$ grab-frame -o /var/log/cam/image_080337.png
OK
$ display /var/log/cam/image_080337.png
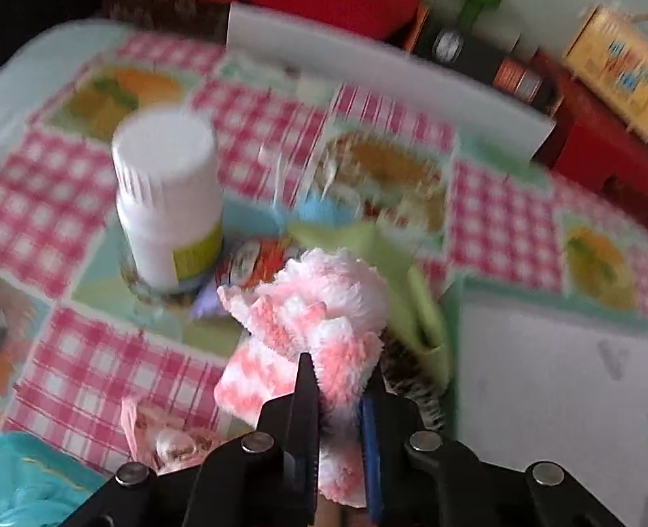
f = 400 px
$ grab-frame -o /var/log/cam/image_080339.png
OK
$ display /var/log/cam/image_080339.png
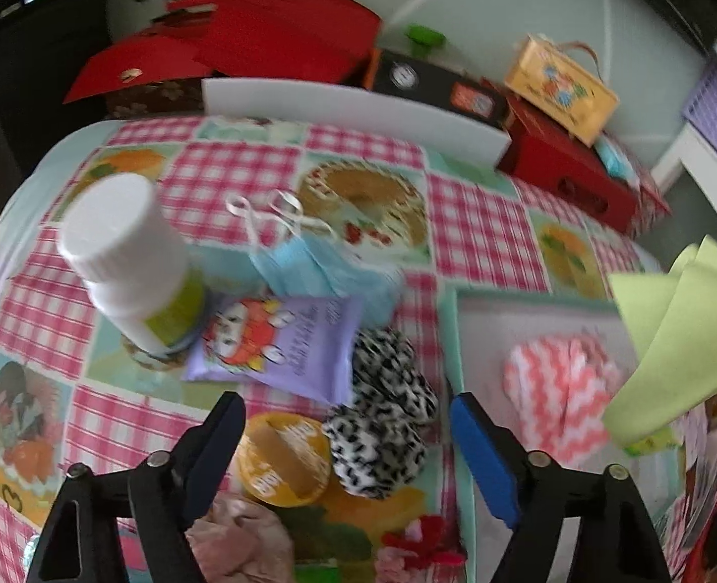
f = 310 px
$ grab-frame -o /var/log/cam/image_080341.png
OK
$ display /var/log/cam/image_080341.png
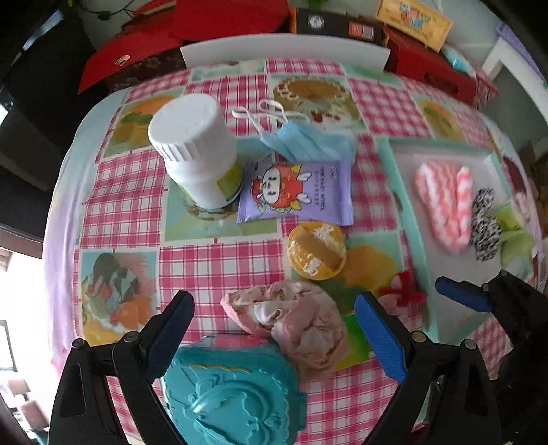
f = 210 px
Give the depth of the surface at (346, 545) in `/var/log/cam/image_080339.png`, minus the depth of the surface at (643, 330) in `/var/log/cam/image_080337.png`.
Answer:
-16.4 cm.
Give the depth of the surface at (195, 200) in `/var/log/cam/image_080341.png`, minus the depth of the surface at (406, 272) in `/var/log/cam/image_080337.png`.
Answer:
-5.3 cm.
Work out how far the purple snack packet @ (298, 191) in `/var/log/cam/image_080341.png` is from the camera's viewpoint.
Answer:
17.8 cm.
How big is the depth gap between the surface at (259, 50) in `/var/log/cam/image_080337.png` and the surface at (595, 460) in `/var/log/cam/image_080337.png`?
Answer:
19.5 cm.
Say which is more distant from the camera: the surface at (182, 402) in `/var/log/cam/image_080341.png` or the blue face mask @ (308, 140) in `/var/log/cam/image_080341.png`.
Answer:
The blue face mask @ (308, 140) in `/var/log/cam/image_080341.png`.
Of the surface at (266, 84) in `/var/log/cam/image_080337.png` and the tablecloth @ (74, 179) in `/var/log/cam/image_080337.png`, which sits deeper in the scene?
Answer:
The surface at (266, 84) in `/var/log/cam/image_080337.png`.
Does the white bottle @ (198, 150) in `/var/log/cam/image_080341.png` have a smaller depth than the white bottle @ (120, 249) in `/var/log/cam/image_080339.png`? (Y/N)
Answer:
N.
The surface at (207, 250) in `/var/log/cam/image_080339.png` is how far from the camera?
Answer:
20.6 cm.
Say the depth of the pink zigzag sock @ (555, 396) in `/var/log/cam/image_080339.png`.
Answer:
15.8 cm.
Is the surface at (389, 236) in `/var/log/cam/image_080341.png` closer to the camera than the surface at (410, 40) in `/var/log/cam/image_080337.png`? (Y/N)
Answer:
Y.
